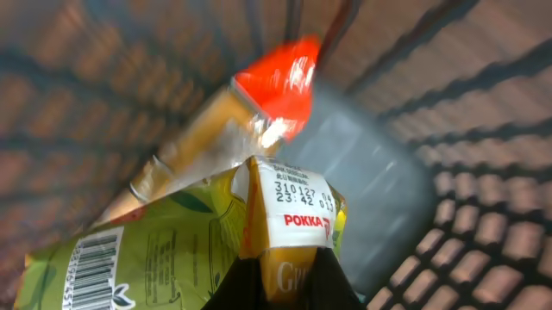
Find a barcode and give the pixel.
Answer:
(95, 264)

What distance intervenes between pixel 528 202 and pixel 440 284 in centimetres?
8.1

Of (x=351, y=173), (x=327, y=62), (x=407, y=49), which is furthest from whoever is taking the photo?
(x=351, y=173)

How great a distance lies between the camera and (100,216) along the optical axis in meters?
0.222

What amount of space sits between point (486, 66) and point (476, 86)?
17mm

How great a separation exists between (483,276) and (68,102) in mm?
257

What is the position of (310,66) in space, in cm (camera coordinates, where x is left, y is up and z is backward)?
(-2.3, 6.2, -19.6)

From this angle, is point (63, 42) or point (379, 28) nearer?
point (63, 42)

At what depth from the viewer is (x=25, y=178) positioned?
139 mm

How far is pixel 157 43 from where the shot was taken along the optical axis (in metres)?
0.149

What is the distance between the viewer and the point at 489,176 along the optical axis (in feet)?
0.618

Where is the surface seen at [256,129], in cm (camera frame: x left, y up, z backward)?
(1.5, 2.0, -21.4)

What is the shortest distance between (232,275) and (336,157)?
0.208 meters

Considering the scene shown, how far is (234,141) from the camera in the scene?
8.44 inches

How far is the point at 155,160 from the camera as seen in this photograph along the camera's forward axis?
0.206 metres

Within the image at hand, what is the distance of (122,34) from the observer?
0.413 ft

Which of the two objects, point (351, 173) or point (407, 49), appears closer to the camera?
point (407, 49)

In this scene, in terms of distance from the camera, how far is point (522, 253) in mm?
164
